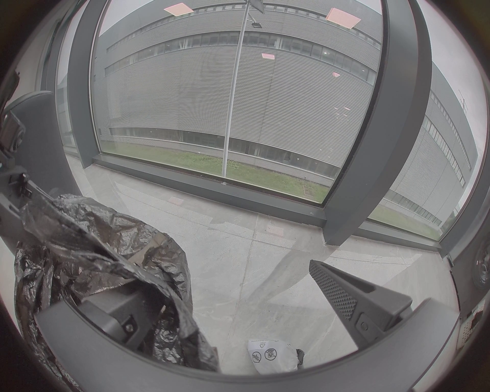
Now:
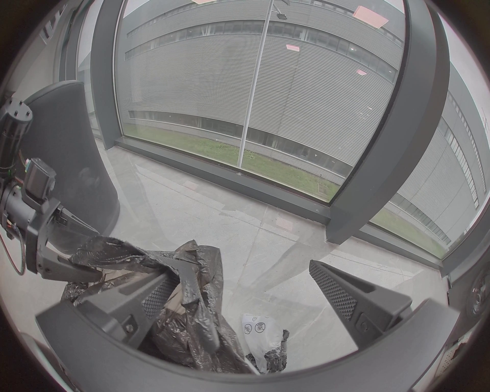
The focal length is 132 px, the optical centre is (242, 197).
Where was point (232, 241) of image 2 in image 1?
[224, 259]
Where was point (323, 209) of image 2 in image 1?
[317, 211]
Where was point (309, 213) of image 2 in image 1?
[302, 218]
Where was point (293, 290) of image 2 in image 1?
[300, 303]
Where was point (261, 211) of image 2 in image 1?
[251, 223]
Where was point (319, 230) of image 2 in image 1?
[316, 233]
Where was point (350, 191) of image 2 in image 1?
[341, 189]
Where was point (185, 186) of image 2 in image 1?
[167, 203]
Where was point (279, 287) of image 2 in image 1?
[283, 303]
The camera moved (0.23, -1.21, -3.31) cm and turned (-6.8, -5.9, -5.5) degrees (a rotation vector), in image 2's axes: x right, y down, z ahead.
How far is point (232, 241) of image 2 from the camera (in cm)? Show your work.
Same point in image 1: (224, 259)
Lens distortion: small
Corrected for the turn = (224, 259) rotated by (6.8, 5.9, 5.5) degrees = (233, 239)
Shift in y = 239 − 241 = -2 px, too small to triangulate
Estimated depth ≈ 36.4 cm
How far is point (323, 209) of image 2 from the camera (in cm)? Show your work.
Same point in image 1: (317, 211)
Lens distortion: too large to triangulate
Estimated depth ≈ 42.9 cm
